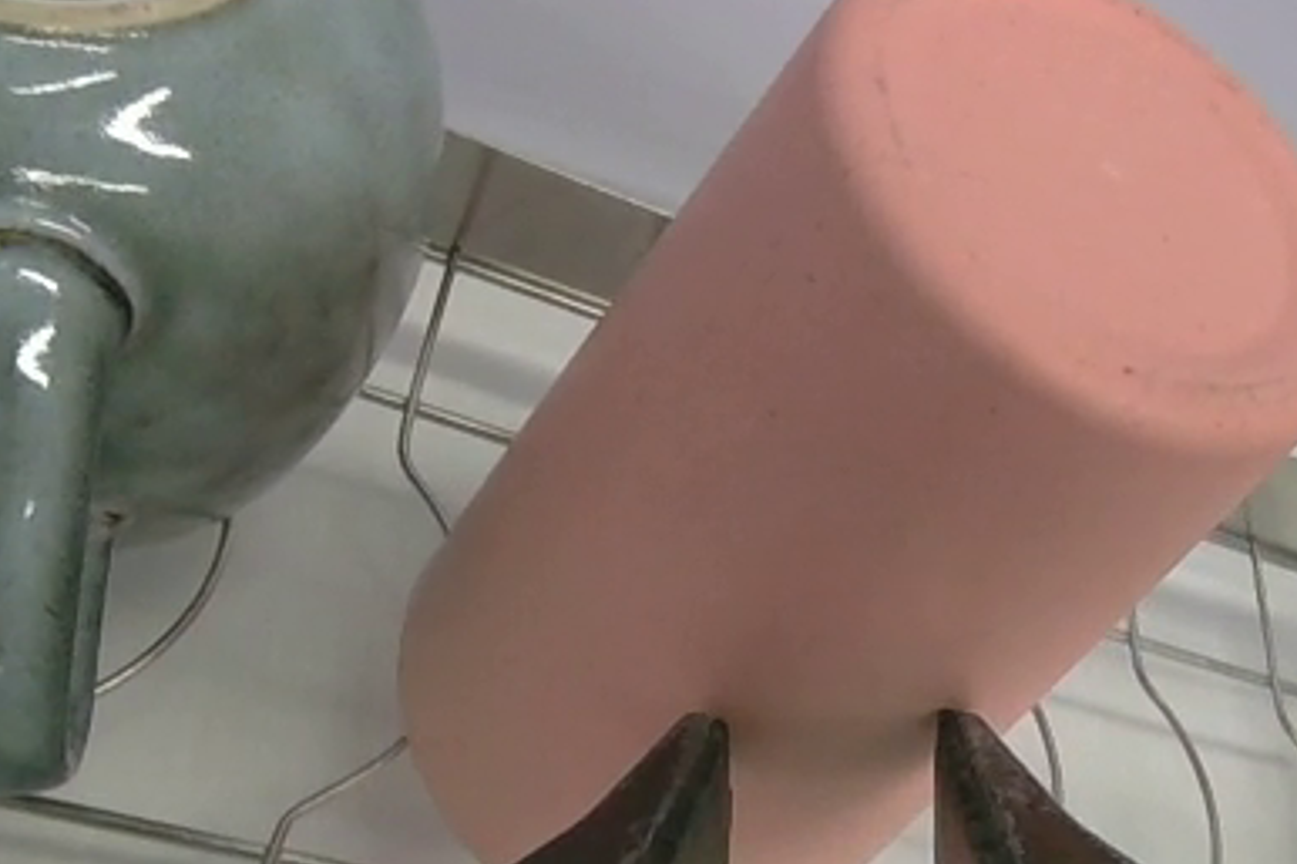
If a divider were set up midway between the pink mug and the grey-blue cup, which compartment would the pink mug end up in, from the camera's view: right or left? Right
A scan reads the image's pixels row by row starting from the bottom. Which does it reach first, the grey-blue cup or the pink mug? The pink mug
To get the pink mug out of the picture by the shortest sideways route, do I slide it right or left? Right
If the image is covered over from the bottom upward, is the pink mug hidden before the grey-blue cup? Yes
